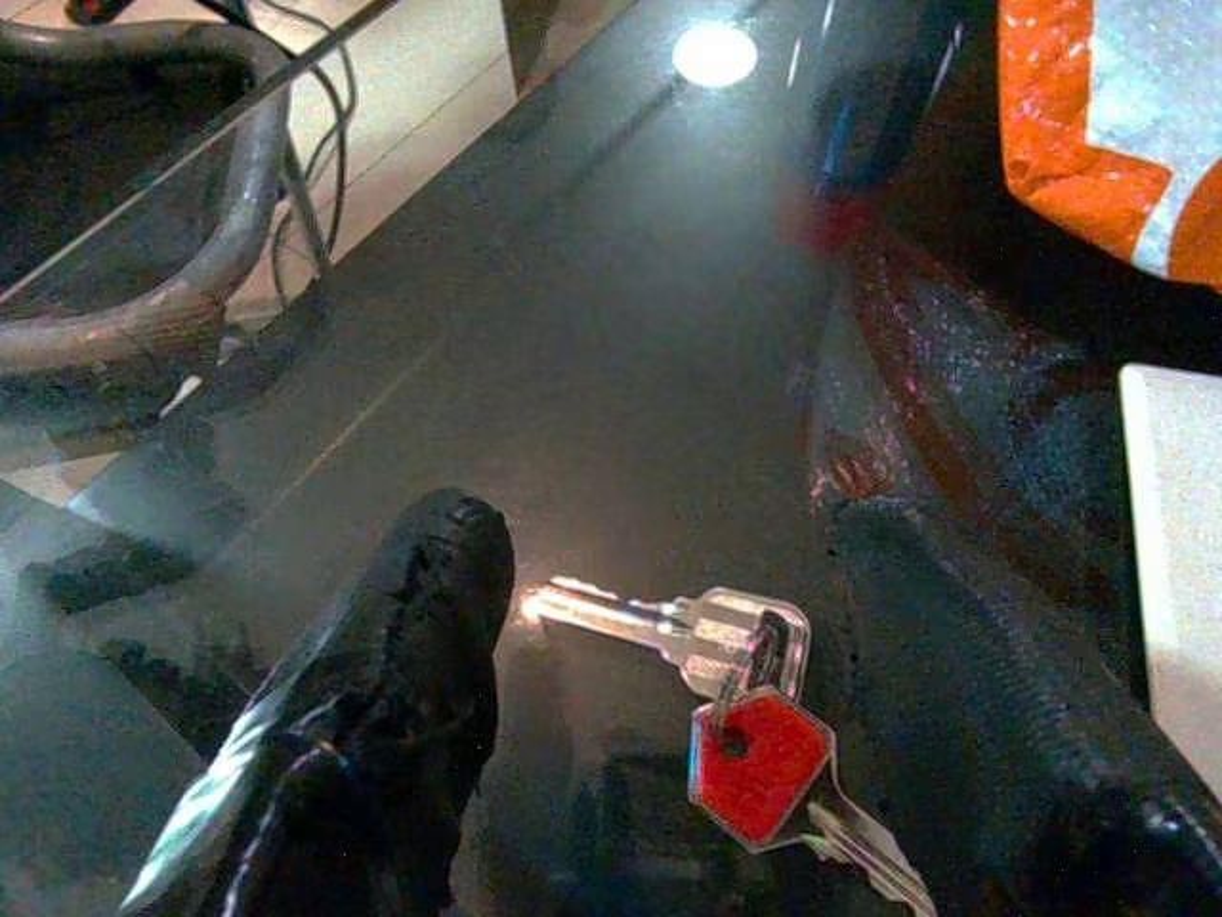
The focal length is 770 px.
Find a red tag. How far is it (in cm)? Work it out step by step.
Pixel: (753, 772)
Endpoints: (709, 812), (788, 700)
Span in pixels = √((788 - 709)² + (812 - 700)²) = 137 px
Real span ≈ 2.0 cm
Distance from the camera = focal length × real span / span in pixels = 770 × 2.0 / 137 = 11.2 cm
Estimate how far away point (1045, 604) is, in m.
0.076
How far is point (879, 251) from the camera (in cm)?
18.5
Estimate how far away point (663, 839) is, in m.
0.119
